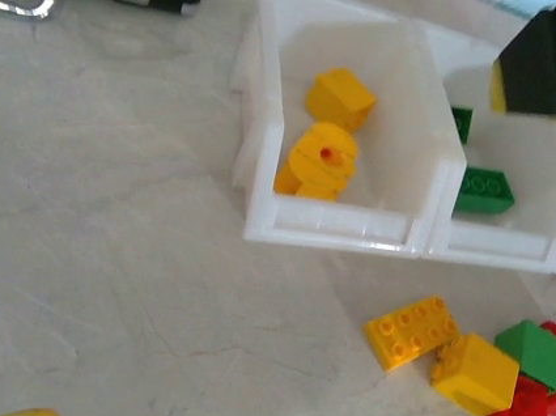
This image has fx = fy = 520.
Q1. Were the green brick at pixel x=533, y=346 swapped with the yellow-orange brick at pixel x=402, y=335, would the green brick at pixel x=533, y=346 move toward the right side of the frame?
A1. no

Q2. Seen by the camera, which item is not farther left, the yellow-orange brick at pixel x=402, y=335 or the green brick at pixel x=533, y=346?
A2. the green brick

